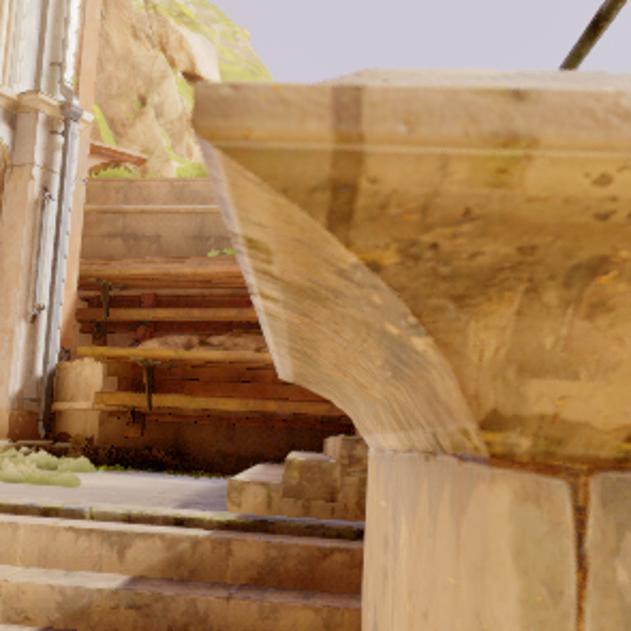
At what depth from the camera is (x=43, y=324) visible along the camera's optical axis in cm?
880

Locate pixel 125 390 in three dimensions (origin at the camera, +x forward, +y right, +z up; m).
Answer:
(7.28, -2.10, -0.84)

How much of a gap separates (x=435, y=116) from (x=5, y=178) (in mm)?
9655

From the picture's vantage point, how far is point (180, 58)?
16.2 metres

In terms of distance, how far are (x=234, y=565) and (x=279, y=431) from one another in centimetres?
395

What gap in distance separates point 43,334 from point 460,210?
29.8ft

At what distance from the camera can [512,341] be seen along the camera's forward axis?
600mm

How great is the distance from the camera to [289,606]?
8.95 ft

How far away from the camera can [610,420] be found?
0.64 metres

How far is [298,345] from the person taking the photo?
3.91 ft

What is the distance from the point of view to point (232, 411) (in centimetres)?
699

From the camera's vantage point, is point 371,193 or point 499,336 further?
point 499,336

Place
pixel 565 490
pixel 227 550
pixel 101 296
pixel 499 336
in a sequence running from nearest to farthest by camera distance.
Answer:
pixel 499 336
pixel 565 490
pixel 227 550
pixel 101 296

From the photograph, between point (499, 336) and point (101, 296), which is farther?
point (101, 296)

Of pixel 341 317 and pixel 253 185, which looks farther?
pixel 341 317

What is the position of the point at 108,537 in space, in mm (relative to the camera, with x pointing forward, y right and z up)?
(3040, -976, -1046)

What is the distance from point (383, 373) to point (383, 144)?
51 cm

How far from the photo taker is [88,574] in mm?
2953

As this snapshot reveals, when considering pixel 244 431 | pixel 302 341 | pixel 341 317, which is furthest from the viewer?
pixel 244 431

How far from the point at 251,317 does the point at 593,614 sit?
30.2 feet

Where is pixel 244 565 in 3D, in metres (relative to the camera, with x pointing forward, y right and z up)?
(3.04, -0.33, -1.16)

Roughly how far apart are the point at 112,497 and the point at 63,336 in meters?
6.08

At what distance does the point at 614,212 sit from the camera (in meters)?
0.49
